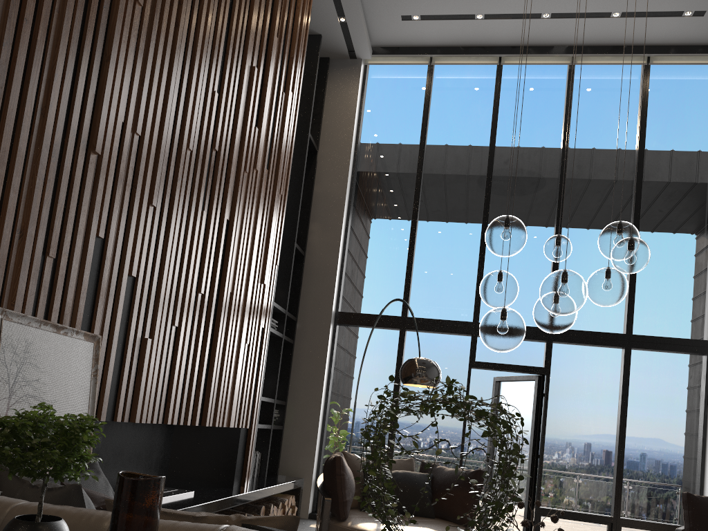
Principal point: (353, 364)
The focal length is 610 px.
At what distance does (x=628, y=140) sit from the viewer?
723 centimetres

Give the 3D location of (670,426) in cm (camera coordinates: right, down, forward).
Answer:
(354, 70, 676)

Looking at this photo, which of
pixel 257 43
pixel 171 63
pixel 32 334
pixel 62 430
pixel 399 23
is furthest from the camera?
pixel 399 23

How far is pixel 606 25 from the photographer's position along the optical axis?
22.6 ft

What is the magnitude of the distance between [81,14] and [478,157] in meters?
5.54

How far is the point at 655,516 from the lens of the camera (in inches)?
263

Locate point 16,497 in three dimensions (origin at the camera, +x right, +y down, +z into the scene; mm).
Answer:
(-1156, 458, 2076)

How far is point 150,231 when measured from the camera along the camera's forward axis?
3655 millimetres

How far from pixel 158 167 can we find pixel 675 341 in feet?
19.0

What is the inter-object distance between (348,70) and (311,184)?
156cm

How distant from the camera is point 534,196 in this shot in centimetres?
734

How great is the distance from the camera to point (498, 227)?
3.42 metres

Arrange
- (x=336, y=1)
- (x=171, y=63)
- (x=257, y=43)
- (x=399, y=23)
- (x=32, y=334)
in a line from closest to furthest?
(x=32, y=334), (x=171, y=63), (x=257, y=43), (x=336, y=1), (x=399, y=23)

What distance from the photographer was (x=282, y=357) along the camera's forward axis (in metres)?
7.33

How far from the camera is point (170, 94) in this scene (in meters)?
3.67

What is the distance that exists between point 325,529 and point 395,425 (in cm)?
356

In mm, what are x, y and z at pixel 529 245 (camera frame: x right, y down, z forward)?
(2117, -1423, 7281)

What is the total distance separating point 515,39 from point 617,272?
502cm

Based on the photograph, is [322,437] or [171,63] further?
[322,437]

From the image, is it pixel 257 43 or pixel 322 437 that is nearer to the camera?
pixel 257 43

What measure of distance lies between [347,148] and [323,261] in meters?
1.46

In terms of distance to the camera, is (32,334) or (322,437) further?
(322,437)

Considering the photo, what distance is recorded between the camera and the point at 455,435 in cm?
717
